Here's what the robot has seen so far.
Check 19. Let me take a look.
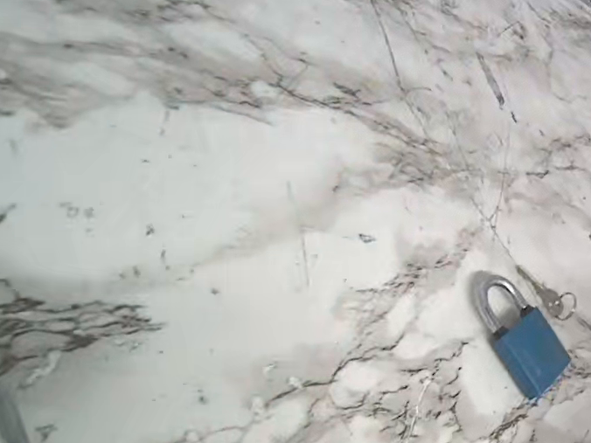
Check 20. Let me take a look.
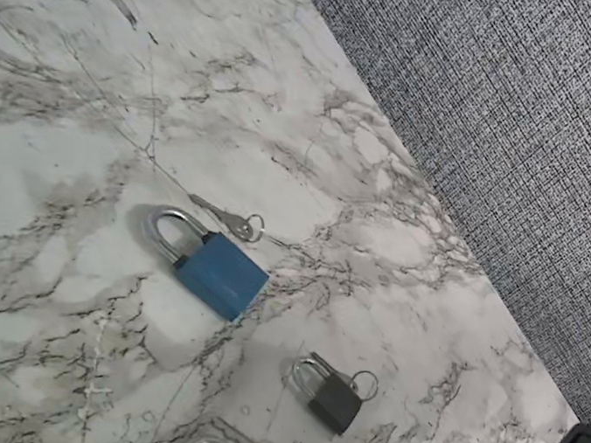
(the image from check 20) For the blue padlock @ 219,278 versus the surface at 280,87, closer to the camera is the blue padlock @ 219,278.
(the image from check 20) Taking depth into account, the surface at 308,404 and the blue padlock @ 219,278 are 0.088 meters apart.
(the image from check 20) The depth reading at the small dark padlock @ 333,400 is 0.388 meters.
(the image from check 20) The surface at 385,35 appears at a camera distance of 0.788 meters.
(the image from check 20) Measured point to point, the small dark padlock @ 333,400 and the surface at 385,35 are 0.519 meters apart.
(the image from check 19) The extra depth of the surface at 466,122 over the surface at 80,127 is 0.125 meters.
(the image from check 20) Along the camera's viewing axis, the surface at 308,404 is 0.386 meters out.
